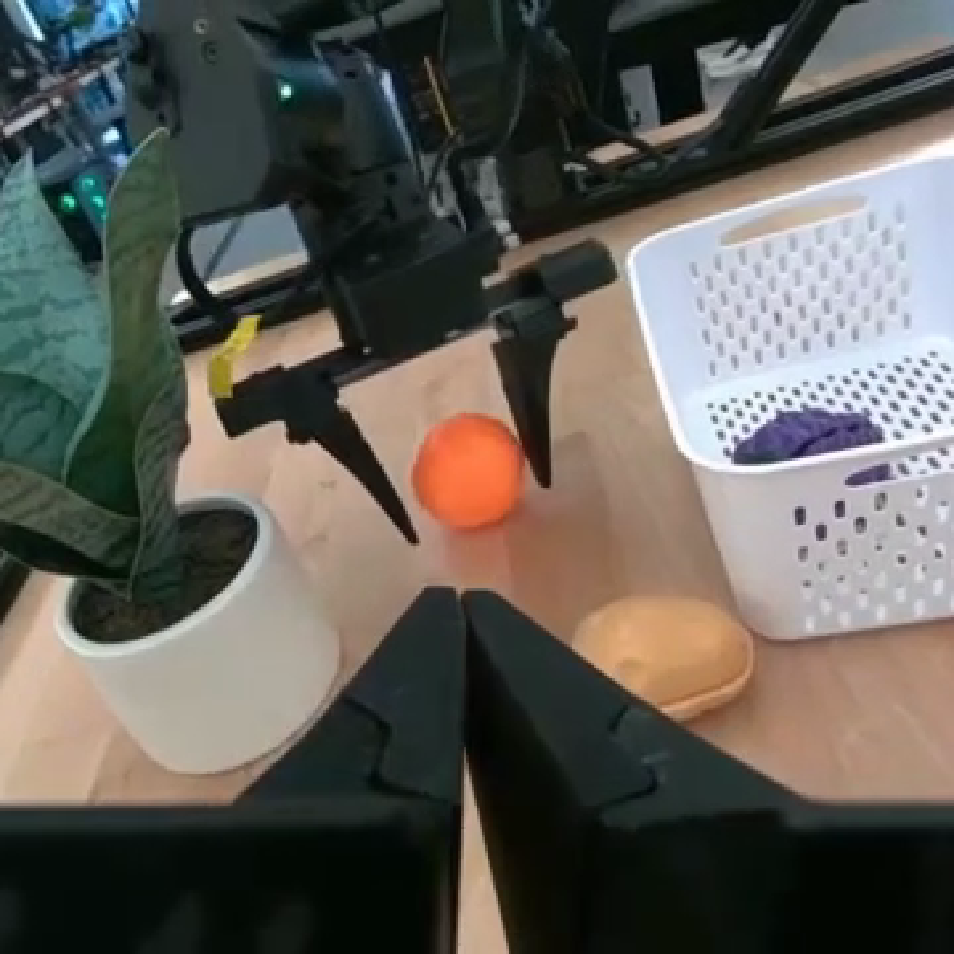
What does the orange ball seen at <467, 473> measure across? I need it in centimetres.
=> Close to 4.8 centimetres.
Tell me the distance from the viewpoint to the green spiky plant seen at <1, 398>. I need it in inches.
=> The camera is 11.2 inches from the green spiky plant seen at <1, 398>.
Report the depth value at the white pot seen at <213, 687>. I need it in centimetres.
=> Maybe 32.4 centimetres.
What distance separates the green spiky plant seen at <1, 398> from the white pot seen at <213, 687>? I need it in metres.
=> Around 0.129 metres, point to point.
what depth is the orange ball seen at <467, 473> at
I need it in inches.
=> I'd estimate 15.2 inches.
